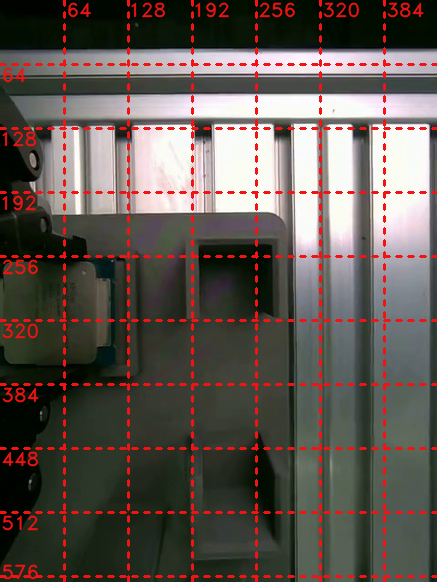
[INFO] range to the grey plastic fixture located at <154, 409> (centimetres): 17.6
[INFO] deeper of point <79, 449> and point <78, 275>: point <79, 449>
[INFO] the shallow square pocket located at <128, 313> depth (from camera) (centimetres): 16.4
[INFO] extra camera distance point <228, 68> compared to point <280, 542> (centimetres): 4.0
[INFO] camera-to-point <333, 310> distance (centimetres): 18.4
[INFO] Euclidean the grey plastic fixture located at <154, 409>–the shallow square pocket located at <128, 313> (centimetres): 5.0
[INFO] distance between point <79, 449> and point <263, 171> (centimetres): 16.5
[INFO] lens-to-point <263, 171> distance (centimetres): 18.2
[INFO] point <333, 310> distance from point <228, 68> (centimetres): 13.3
